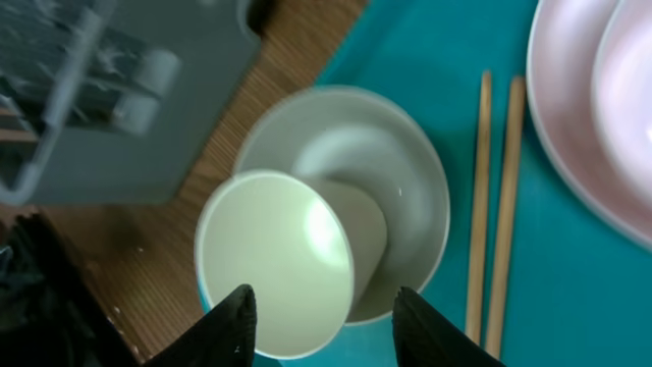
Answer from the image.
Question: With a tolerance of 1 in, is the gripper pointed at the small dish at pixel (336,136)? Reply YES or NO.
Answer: YES

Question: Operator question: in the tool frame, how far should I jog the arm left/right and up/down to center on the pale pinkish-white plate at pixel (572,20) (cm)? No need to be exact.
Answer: 12 to the right, 8 up

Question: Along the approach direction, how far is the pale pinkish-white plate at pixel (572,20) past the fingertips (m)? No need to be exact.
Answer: 0.10

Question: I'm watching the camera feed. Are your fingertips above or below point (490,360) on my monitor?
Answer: above

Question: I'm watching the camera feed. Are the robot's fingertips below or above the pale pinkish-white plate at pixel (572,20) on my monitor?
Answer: below

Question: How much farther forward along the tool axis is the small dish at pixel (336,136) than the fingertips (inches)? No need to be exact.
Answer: 5

